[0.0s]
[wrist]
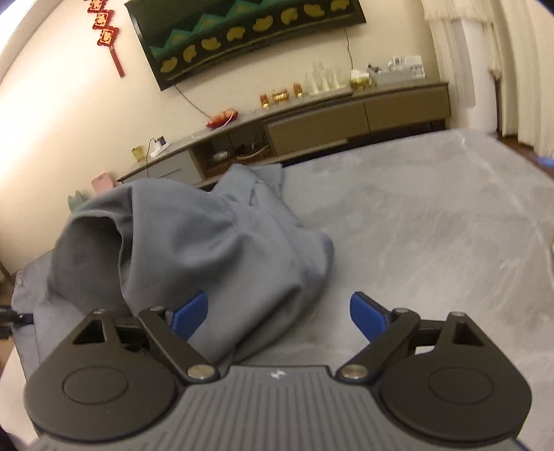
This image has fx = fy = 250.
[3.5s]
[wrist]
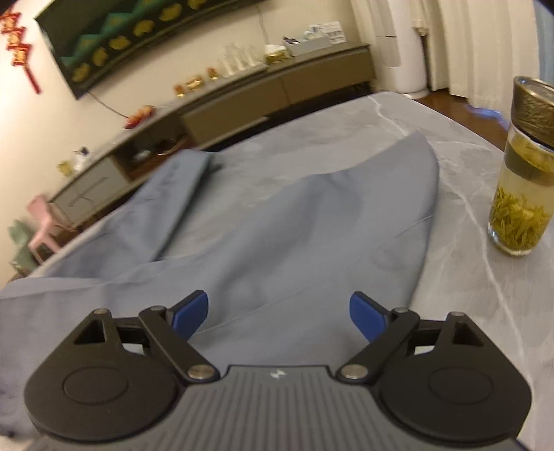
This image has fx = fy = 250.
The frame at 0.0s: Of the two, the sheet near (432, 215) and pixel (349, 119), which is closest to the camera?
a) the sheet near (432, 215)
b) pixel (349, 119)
a
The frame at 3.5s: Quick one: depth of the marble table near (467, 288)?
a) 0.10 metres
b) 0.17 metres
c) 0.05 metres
b
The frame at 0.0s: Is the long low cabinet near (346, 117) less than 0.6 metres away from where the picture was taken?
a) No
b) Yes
a
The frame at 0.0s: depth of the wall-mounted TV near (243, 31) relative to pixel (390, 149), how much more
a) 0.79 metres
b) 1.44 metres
a
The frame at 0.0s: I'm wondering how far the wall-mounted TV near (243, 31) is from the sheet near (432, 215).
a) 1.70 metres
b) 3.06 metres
a
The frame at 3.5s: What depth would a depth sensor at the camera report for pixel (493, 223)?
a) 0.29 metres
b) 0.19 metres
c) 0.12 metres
b
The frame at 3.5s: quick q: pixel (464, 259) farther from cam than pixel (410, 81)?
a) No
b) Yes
a
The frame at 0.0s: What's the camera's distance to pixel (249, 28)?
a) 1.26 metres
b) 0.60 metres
a
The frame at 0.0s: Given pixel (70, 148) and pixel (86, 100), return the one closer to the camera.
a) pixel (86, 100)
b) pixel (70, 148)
a
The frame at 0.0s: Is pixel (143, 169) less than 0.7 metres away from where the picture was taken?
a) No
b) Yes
a
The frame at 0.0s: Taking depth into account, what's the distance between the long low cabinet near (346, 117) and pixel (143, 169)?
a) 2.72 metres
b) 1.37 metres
b
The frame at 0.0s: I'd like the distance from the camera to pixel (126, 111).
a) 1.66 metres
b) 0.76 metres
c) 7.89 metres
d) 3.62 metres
a
